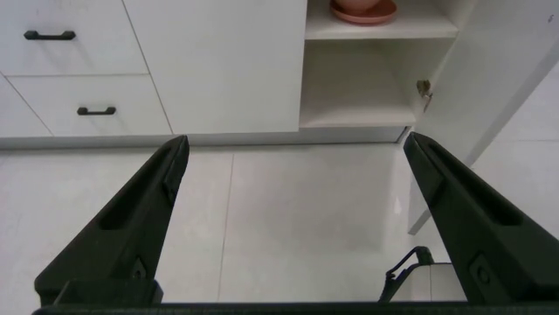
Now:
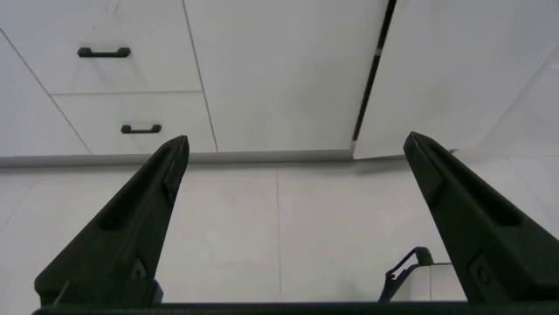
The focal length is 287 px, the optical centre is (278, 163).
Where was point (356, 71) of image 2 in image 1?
[291, 54]
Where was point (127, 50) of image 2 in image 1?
[72, 33]
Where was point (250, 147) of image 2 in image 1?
[202, 130]
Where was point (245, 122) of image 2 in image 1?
[194, 105]
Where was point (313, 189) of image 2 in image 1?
[265, 171]
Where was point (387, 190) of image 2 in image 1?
[336, 173]
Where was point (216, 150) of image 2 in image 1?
[171, 132]
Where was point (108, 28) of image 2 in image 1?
[50, 11]
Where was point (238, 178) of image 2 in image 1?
[194, 161]
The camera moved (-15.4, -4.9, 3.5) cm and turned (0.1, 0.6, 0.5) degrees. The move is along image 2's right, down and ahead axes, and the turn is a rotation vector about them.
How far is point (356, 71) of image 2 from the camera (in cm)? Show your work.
Same point in image 1: (291, 54)
Lens distortion: small
Corrected for the turn = (291, 54) rotated by (-0.1, -0.6, -0.5) degrees = (287, 55)
Parallax in x = 287 - 356 = -69 px
Pixels from centre = 287 - 278 = 9 px
Depth = (focal length * move right - pixels from centre * move ahead) / parallax = (287 * (-15.4) - 9 * 3.5) / (-69) = (-4419.8 - 31.5) / (-69) = -4451.3 / (-69) = 64.5 cm
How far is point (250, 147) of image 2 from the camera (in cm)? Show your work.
Same point in image 1: (202, 130)
Lens distortion: small
Corrected for the turn = (202, 130) rotated by (-0.1, -0.6, -0.5) degrees = (199, 131)
Parallax in x = 199 - 250 = -51 px
Pixels from centre = 199 - 278 = -79 px
Depth = (focal length * move right - pixels from centre * move ahead) / parallax = (287 * (-15.4) - (-79) * 3.5) / (-51) = (-4419.8 - (-276.5)) / (-51) = -4143.3 / (-51) = 81.2 cm
